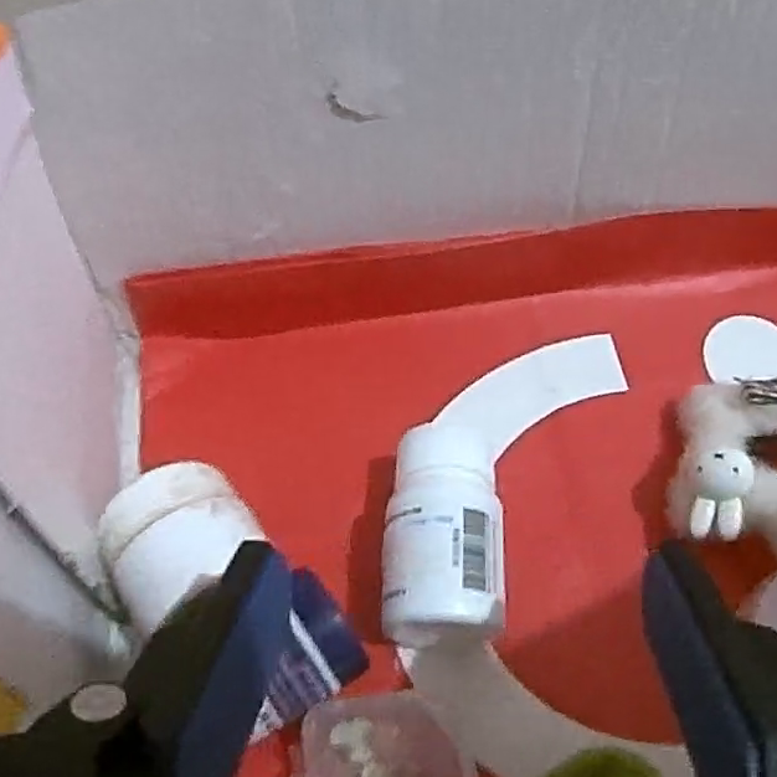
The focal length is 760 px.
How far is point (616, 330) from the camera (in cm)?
23.2
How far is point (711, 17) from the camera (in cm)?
18.7
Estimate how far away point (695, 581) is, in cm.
10.0
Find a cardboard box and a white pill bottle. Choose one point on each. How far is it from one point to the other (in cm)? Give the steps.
Cardboard box: at (287, 108), depth: about 18.0 cm
White pill bottle: at (446, 518), depth: about 16.1 cm
Difference across the image: about 10.5 cm
Depth difference = 18.0 - 16.1 = 1.9 cm
Total distance = sqrt(difference across the image^2 + depth difference^2) = sqrt(10.5^2 + 1.9^2) = 10.7 cm
